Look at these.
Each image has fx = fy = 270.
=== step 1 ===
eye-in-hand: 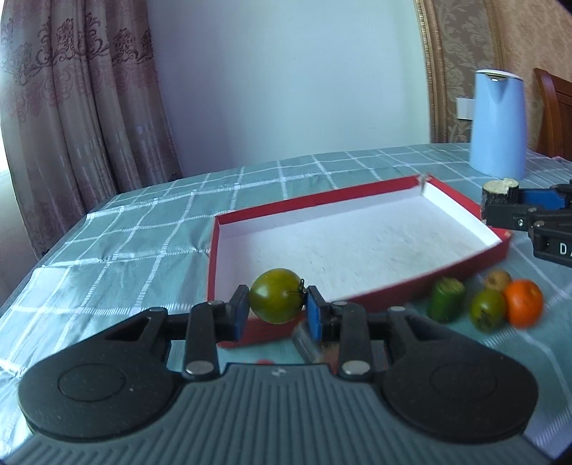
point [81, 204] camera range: 28.9 inches
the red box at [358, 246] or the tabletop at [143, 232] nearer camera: The red box
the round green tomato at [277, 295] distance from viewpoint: 5.4 inches
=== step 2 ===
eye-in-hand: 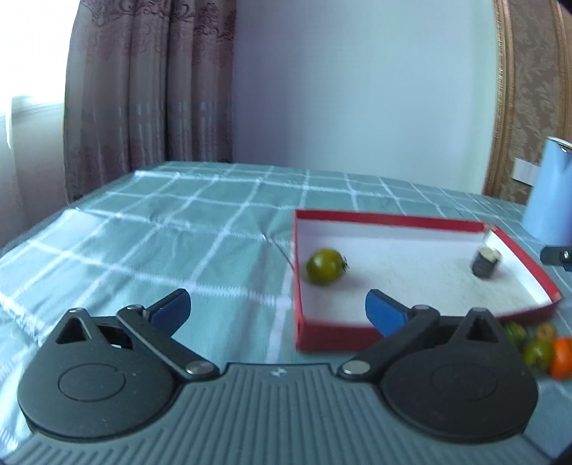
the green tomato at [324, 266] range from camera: 9.1 inches
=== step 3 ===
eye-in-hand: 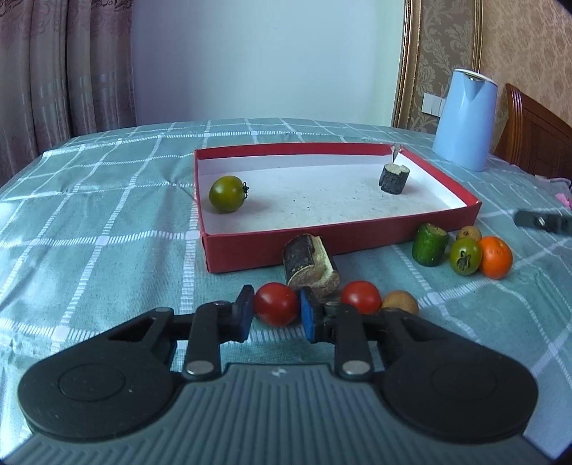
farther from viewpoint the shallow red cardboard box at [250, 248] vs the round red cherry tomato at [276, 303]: The shallow red cardboard box
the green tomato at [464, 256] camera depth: 7.4 inches
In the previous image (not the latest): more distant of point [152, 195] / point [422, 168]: Point [422, 168]
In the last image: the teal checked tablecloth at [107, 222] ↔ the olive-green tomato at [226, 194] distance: 5.0 inches
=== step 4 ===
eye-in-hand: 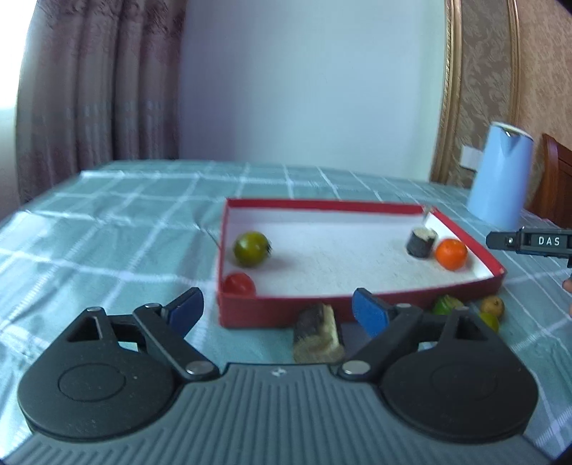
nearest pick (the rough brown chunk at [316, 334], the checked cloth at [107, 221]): The rough brown chunk
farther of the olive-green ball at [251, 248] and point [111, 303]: The olive-green ball at [251, 248]
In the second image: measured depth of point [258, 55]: 42.6 inches
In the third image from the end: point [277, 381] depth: 2.2 inches
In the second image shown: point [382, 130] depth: 40.3 inches
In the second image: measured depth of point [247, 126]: 49.2 inches
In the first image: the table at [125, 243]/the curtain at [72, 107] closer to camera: The table
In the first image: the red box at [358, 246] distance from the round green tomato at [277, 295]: 6.9 inches
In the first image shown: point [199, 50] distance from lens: 39.4 inches
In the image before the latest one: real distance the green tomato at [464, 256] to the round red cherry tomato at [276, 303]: 6.7 inches
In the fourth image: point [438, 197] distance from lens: 22.5 inches
